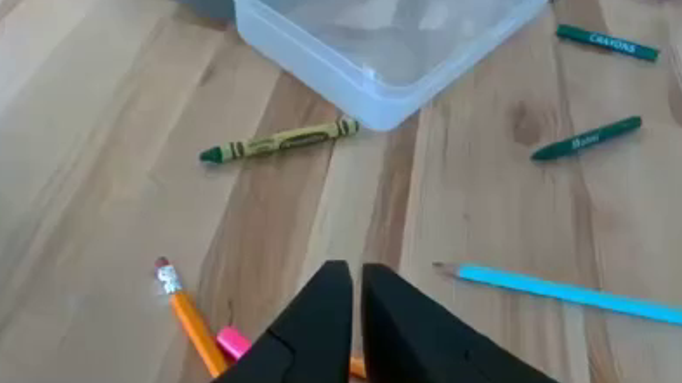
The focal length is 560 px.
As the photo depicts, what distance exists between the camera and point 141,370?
0.715ft

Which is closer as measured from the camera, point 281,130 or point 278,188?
point 278,188

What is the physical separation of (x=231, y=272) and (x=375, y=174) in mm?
97

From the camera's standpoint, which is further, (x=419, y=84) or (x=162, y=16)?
(x=162, y=16)

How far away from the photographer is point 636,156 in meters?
0.342

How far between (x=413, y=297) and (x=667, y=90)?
0.377 metres

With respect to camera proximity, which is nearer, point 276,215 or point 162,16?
point 276,215

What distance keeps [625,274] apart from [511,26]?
0.177 metres

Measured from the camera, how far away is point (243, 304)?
243 millimetres

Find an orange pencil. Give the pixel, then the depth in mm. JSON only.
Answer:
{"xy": [193, 324], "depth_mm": 228}

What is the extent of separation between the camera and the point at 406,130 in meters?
0.330

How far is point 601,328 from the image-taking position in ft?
0.857

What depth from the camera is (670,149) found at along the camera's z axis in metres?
0.351

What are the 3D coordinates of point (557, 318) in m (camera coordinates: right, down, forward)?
(0.099, 0.058, 0.262)

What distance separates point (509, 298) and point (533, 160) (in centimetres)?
9.8

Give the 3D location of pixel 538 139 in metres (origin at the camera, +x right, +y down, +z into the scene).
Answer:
(0.117, -0.031, 0.341)

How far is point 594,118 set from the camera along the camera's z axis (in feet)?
1.184

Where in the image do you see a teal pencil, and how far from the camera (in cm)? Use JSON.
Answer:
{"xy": [637, 309], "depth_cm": 26.9}

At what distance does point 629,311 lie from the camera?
0.878 ft
